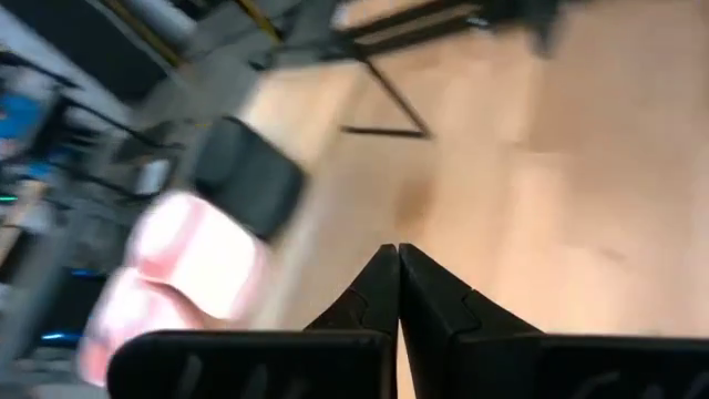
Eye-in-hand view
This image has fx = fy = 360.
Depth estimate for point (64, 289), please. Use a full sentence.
Point (64, 289) lies at roughly 92.6 inches from the camera.
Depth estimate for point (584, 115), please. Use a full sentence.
Point (584, 115) lies at roughly 14.6 inches from the camera.
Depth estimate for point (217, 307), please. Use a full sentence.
Point (217, 307) lies at roughly 13.6 inches from the camera.
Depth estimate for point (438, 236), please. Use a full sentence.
Point (438, 236) lies at roughly 16.2 inches from the camera.
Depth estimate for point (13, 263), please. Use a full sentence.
Point (13, 263) lies at roughly 104.4 inches from the camera.
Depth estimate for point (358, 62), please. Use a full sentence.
Point (358, 62) lies at roughly 26.3 inches from the camera.
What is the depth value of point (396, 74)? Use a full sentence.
Looking through the camera, point (396, 74) is about 23.0 inches away.
